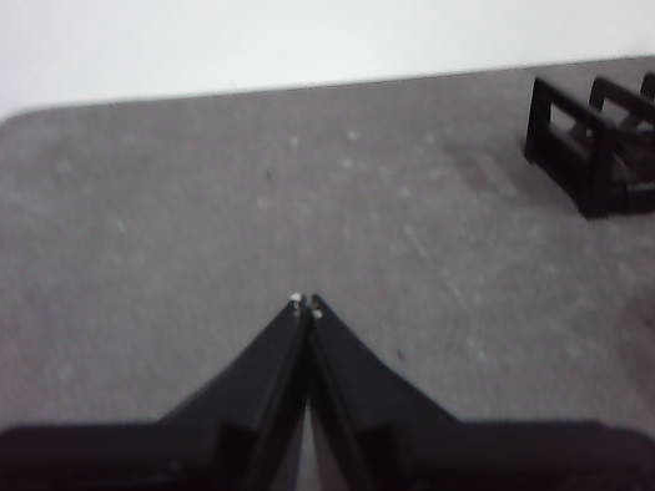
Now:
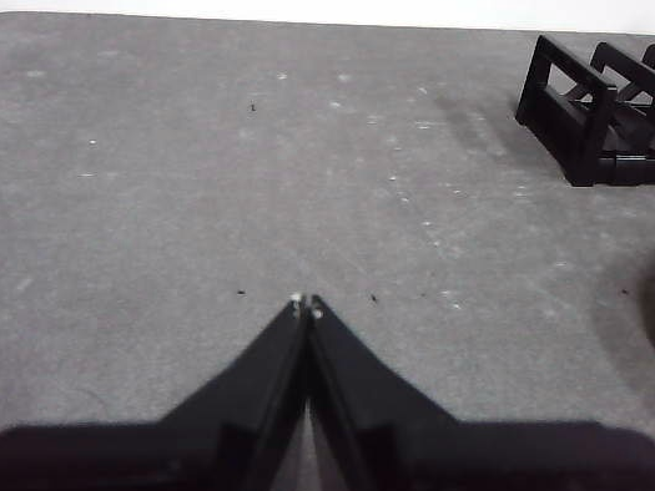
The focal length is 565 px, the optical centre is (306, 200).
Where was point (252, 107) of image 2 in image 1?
[268, 175]
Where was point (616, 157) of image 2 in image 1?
[627, 187]
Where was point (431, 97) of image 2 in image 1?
[439, 145]
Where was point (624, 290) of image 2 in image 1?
[647, 322]
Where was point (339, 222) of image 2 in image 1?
[360, 280]
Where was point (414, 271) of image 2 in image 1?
[437, 322]
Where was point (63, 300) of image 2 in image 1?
[102, 385]
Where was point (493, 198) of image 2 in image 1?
[509, 241]
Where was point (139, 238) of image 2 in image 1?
[169, 316]
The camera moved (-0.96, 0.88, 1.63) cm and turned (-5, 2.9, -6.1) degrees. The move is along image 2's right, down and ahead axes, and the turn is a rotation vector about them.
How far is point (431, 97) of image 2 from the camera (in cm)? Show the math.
Match in image 1: (439, 145)
Lens distortion: small
Corrected for the turn = (439, 145) rotated by (5, -2.9, 6.1) degrees = (418, 109)
Shift in x = 418 - 431 = -13 px
Pixels from centre = 418 - 306 = 112 px
Depth = (focal length × move right - pixels from centre × move ahead) / shift = (565 × (-0.96) - 112 × 1.63) / (-13) = (-542.4 - 182.56) / (-13) = -724.96 / (-13) = 55.8 cm
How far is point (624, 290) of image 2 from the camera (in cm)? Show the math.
Match in image 1: (647, 322)
Lens distortion: small
Corrected for the turn = (647, 322) rotated by (5, -2.9, 6.1) degrees = (592, 301)
Shift in x = 592 - 624 = -32 px
Pixels from centre = 592 - 306 = 286 px
Depth = (focal length × move right - pixels from centre × move ahead) / shift = (565 × (-0.96) - 286 × 1.63) / (-32) = (-542.4 - 466.18) / (-32) = -1008.58 / (-32) = 31.5 cm
